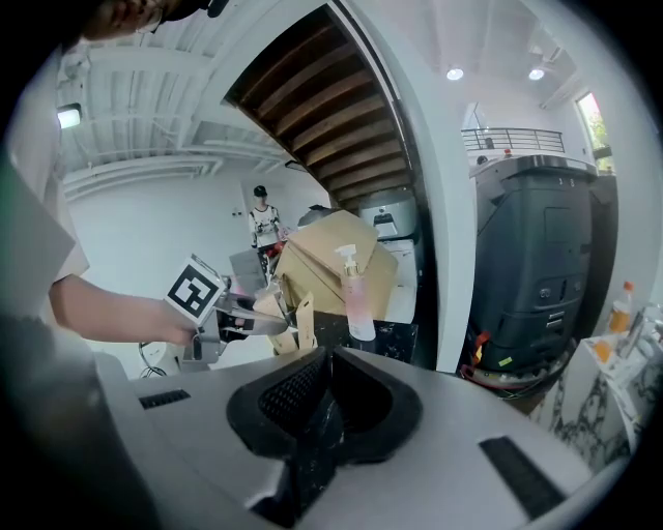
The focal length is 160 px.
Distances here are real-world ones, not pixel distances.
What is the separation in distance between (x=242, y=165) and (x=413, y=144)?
9.691 ft

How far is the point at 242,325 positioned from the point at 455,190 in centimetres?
67.7

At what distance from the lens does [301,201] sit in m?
3.61

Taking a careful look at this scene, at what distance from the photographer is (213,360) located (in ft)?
0.62

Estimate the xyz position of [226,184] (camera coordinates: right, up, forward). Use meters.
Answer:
(-1.845, 1.430, 2.233)

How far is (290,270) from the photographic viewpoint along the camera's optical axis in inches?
23.53

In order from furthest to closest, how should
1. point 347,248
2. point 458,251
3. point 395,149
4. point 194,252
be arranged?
point 194,252 > point 395,149 > point 458,251 > point 347,248

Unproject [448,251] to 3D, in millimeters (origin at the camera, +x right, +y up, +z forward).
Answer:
(427, 58, 501)

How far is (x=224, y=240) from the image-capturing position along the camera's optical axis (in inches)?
89.74

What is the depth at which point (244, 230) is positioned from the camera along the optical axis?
257.3 cm

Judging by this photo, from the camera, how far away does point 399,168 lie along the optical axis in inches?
72.19

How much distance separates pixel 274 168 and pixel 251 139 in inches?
32.43

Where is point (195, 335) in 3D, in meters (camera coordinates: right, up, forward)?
(-0.198, -0.100, 0.172)

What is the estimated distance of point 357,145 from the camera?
1623 mm

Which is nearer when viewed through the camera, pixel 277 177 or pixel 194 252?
pixel 194 252

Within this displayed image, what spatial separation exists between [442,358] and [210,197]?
3.30m

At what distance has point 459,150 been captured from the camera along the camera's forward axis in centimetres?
35.7

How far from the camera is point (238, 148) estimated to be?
1.80m

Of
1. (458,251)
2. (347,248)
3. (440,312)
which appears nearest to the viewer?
(347,248)

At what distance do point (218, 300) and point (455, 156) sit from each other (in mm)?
725

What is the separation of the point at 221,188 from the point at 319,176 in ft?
5.58

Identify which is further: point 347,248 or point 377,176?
point 377,176

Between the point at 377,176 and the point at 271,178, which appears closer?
the point at 377,176
